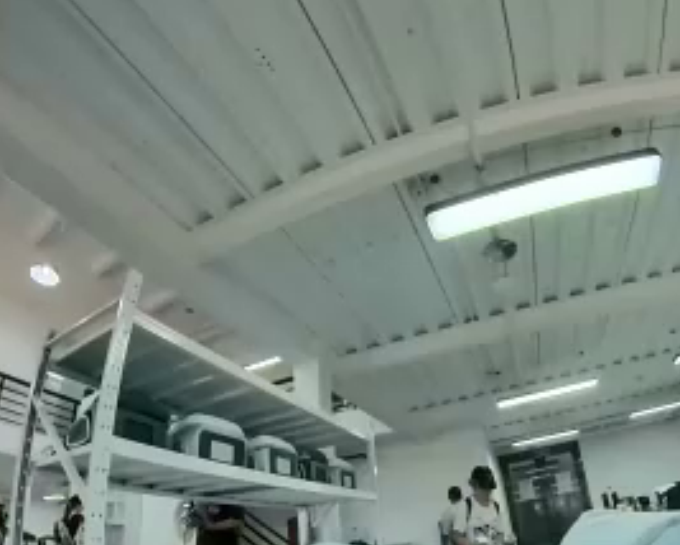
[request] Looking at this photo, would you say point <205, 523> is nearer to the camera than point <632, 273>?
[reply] yep
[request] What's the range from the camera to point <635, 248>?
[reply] The camera is 8.4ft from point <635, 248>.
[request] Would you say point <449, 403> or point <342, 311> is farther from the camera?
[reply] My answer is point <449, 403>.
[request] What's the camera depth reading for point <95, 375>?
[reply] Depth: 5.0ft.
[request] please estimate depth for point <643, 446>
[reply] 14.9ft or so.
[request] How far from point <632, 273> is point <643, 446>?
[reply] About 13.2ft apart.
